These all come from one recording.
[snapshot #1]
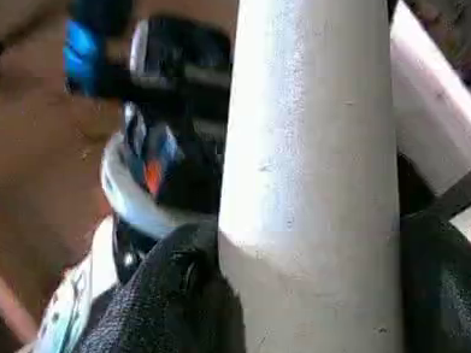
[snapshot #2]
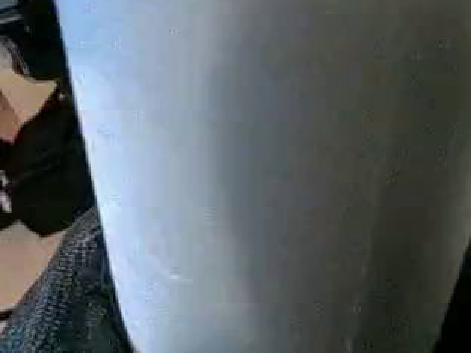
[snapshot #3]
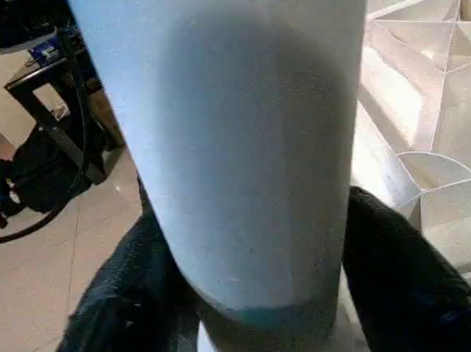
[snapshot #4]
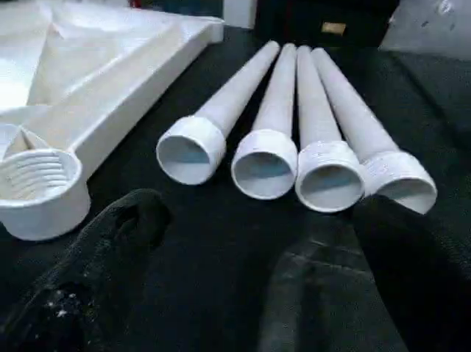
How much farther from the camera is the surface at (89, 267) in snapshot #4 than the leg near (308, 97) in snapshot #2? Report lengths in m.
0.020 meters
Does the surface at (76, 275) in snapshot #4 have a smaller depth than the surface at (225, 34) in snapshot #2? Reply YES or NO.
NO
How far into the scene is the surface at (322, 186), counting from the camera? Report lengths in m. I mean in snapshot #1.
0.091 meters
